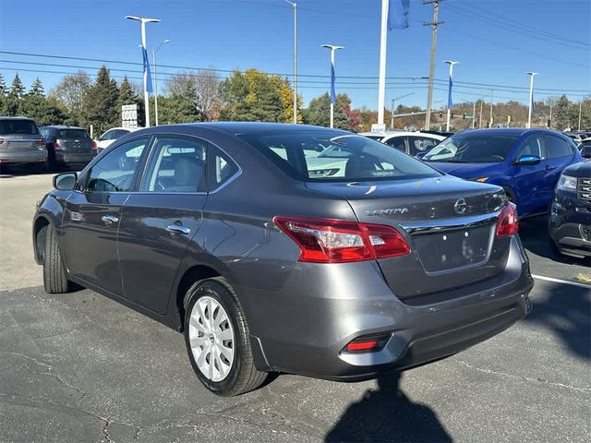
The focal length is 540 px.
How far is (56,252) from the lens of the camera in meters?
5.06

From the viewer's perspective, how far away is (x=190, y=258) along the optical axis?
3238 mm

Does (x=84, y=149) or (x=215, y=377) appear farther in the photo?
(x=84, y=149)

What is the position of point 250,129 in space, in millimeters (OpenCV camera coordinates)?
(-307, -630, 3715)

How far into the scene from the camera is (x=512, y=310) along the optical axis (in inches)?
127

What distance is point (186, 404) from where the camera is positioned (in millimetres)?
3166

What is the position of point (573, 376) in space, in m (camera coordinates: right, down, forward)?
(1.81, 1.00, 3.52)

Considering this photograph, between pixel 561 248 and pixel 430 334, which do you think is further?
pixel 561 248

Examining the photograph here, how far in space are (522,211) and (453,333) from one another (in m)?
5.73

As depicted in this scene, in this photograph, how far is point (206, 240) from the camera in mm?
3145

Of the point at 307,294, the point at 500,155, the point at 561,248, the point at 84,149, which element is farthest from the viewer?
the point at 84,149

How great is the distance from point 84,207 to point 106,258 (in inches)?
23.0

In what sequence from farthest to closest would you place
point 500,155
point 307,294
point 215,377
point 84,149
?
point 84,149
point 500,155
point 215,377
point 307,294

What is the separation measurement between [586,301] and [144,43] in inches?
1247

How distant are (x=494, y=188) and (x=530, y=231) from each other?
20.0 feet

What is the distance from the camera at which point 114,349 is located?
3.97 metres

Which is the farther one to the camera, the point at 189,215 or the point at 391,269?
the point at 189,215

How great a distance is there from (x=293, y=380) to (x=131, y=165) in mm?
2023

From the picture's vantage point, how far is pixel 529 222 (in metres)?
9.67

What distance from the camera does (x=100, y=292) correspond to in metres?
4.37

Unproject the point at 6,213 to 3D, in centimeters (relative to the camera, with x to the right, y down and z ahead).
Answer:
(-548, -15, 1027)

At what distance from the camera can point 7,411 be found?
10.1 feet

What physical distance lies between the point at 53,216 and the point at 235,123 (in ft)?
6.92
